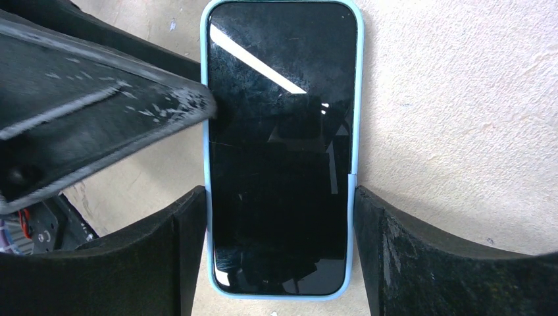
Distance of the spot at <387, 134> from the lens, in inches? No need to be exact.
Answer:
The spot at <387, 134> sits 6 in from the camera.
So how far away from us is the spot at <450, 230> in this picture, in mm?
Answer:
The z-distance from the camera to the spot at <450, 230> is 133 mm.
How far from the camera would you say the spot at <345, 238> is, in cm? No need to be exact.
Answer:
Along the camera's viewing axis, the spot at <345, 238> is 14 cm out.
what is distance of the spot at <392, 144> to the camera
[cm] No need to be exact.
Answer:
The range from the camera to the spot at <392, 144> is 14 cm.
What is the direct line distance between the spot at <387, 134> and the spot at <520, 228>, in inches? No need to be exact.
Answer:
The distance from the spot at <387, 134> to the spot at <520, 228> is 3 in.
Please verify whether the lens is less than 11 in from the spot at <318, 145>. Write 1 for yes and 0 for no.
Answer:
1
